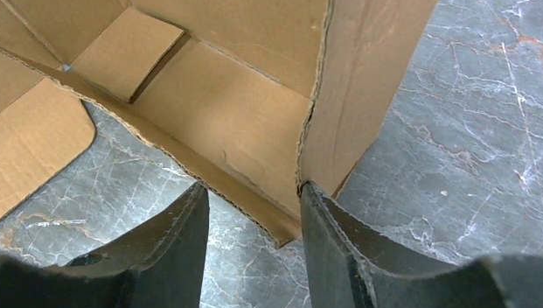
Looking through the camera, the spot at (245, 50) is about 202 mm away.
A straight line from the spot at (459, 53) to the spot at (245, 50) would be 121 mm long.
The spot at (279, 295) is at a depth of 175 mm.
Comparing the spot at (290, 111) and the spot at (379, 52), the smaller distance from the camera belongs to the spot at (379, 52).
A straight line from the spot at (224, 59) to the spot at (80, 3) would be 87 mm long.
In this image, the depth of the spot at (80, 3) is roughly 206 mm.
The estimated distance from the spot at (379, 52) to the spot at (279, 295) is 117 mm.
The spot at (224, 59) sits 218 mm from the camera.
